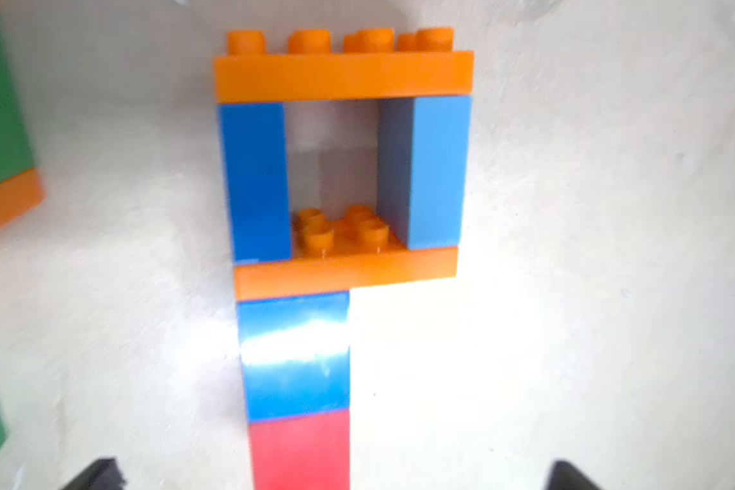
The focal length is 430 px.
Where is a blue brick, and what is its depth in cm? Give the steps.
Location: (292, 330)
Opposite edges: (242, 362), (349, 352)
Apparent span = √((349 − 242)² + (362 − 352)²) = 107 px
Actual span ≈ 3.1 cm
Distance from the camera = focal length × actual span / apparent span = 430 × 3.1 / 107 = 12.5 cm
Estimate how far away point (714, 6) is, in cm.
14.1
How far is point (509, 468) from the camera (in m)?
0.195
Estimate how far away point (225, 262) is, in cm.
14.0
